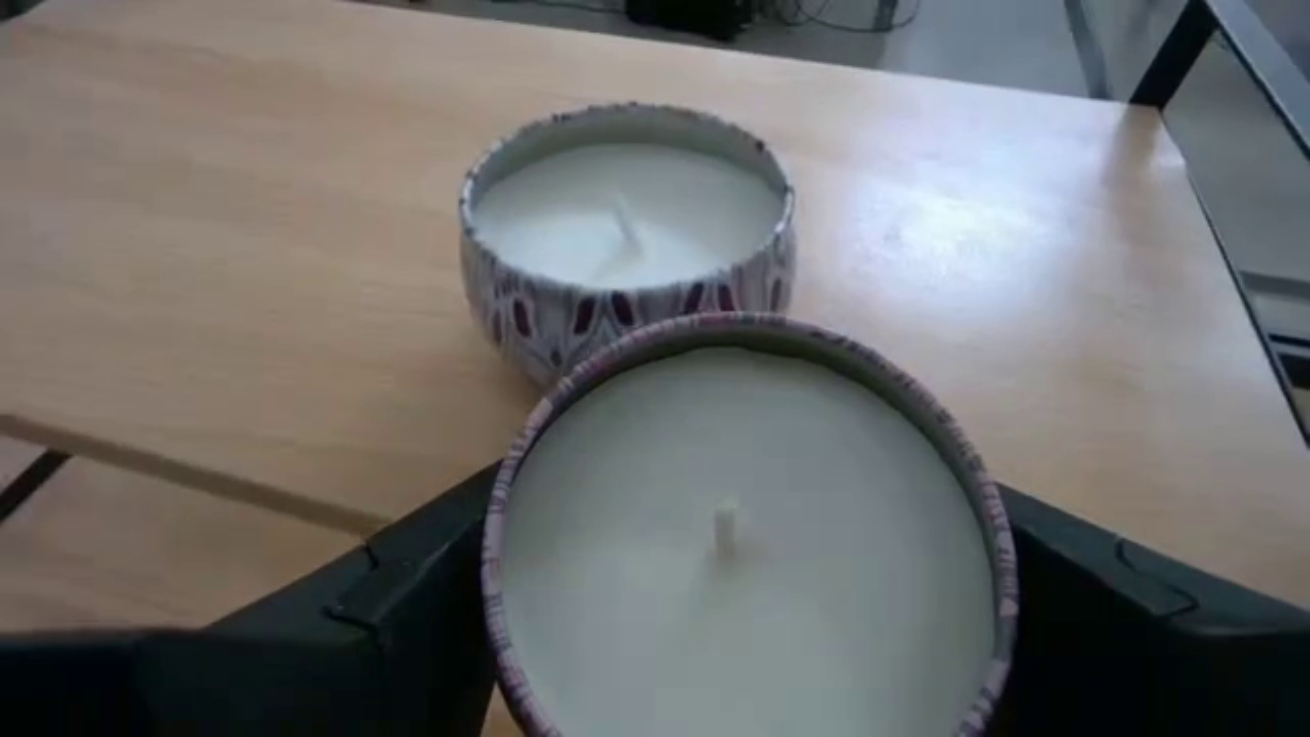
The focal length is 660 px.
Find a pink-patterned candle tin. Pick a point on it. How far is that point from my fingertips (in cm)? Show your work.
Where the fingertips would meet: pixel (730, 482), depth ≈ 10.9 cm
Pink-patterned candle tin: pixel (629, 197), depth ≈ 13.1 cm
Ahead = object depth - fingertip depth = 13.1 - 10.9 = 2.2 cm
Right of the fingertips ≈ -1.8 cm
Down from the fingertips ≈ -5.2 cm
Total distance = √(ahead² + right² + down²) = √(2.2² + (-1.8)² + (-5.2)²) = 5.9 cm
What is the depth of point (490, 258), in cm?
10.9
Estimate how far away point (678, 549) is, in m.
0.078
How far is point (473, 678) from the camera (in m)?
0.080
